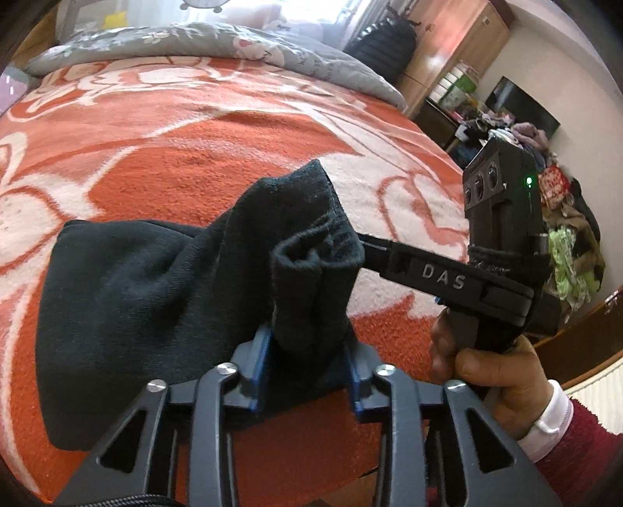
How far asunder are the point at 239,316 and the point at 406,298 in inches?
8.42

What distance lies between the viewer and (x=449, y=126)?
1468mm

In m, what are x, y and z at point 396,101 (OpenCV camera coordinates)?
(0.443, -0.786, 0.922)

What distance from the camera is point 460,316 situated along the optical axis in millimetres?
126

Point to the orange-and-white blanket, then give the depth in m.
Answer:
(195, 148), 0.291 m

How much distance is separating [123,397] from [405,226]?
1.309 feet

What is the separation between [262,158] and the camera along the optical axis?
1.072ft

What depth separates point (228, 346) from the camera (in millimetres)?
116

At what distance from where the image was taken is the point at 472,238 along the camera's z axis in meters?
0.146

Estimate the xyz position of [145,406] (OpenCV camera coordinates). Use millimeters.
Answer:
(-52, 47, 54)

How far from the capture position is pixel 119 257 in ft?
0.385

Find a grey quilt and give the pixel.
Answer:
(234, 43)

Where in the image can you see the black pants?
(148, 312)

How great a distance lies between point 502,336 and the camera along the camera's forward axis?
0.306 feet

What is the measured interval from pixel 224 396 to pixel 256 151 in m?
0.344

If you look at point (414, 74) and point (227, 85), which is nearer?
point (227, 85)

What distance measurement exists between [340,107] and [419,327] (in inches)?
25.76

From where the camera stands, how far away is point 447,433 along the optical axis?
1.99 inches

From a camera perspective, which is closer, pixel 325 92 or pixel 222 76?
pixel 222 76

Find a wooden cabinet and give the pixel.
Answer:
(448,51)

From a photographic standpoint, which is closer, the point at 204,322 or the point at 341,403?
the point at 204,322
